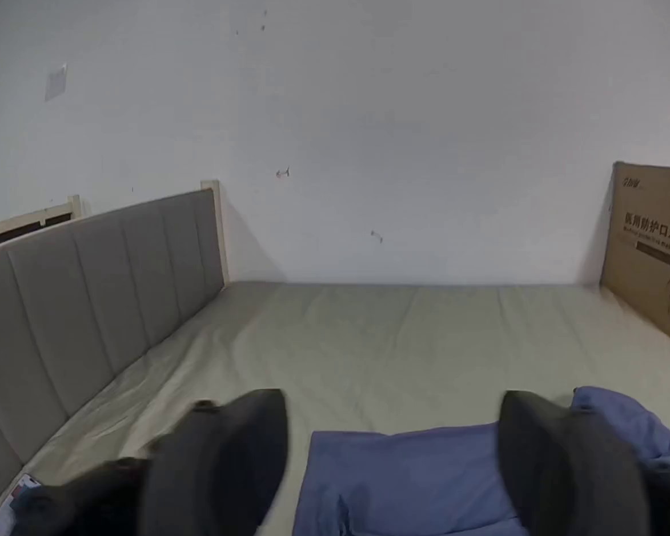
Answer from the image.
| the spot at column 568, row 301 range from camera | 35.1 inches. |
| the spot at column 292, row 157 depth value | 43.5 inches. |
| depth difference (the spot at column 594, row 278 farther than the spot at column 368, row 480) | 24.7 inches. |
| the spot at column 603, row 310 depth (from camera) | 31.5 inches. |
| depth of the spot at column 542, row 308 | 34.3 inches. |
